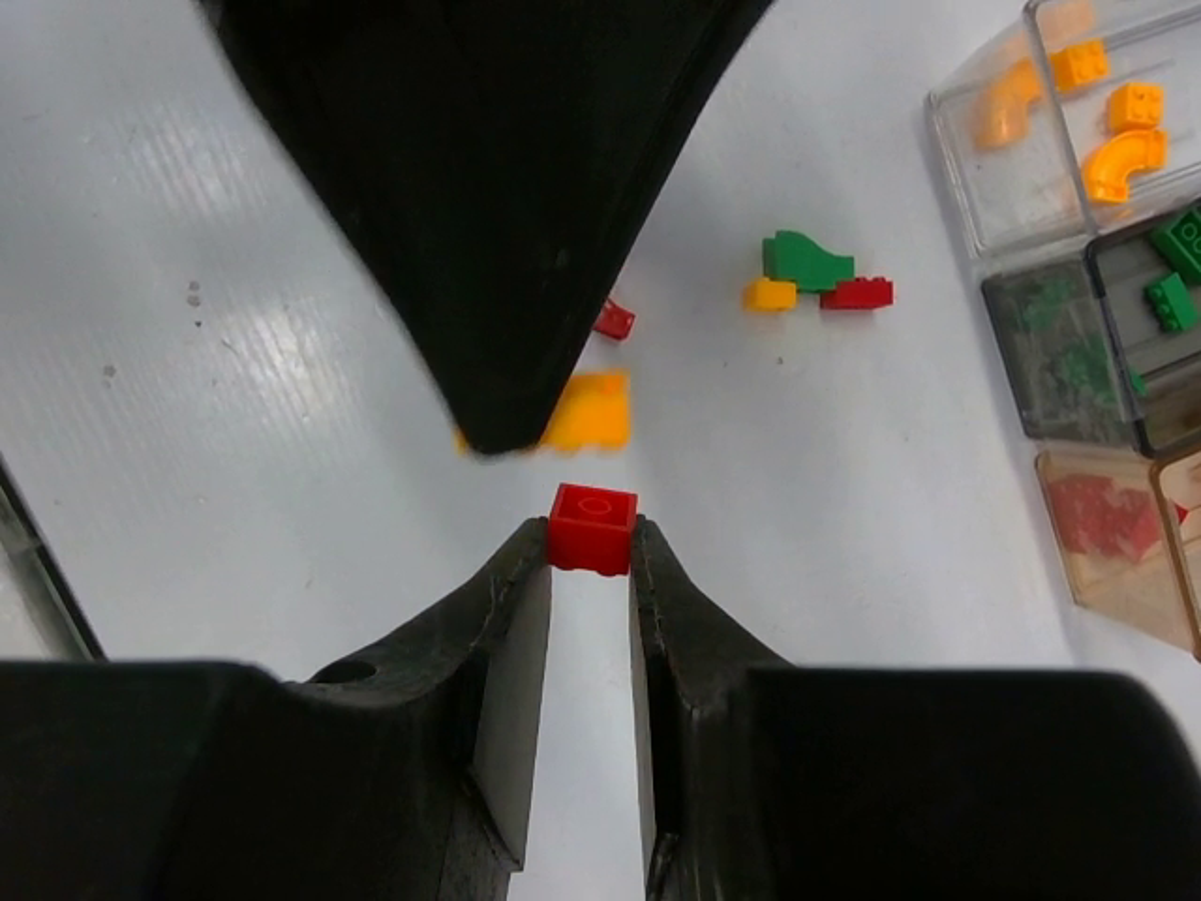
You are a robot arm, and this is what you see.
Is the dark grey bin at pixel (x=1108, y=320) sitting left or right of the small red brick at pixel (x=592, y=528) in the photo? Right
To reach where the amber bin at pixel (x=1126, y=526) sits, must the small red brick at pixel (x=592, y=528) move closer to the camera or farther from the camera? Farther
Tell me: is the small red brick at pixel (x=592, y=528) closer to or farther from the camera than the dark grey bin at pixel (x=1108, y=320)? Closer
